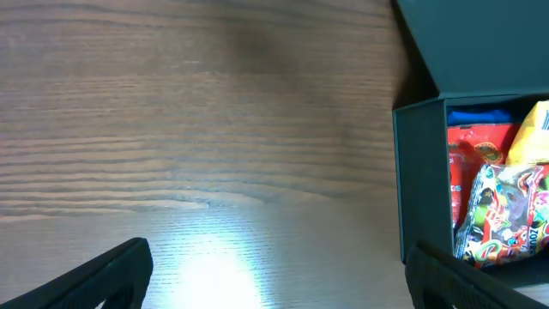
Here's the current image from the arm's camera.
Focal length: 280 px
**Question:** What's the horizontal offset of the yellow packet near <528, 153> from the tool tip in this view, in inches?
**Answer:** Right 9.8 inches

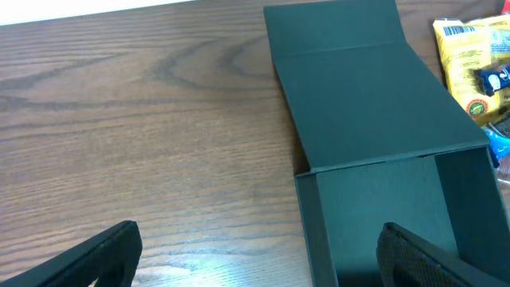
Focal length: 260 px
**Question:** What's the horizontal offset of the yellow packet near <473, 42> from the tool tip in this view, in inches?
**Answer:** Right 11.8 inches

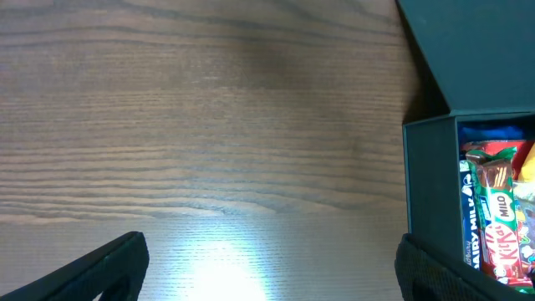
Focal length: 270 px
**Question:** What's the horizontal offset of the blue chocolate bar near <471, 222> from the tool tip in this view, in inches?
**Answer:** Right 7.6 inches

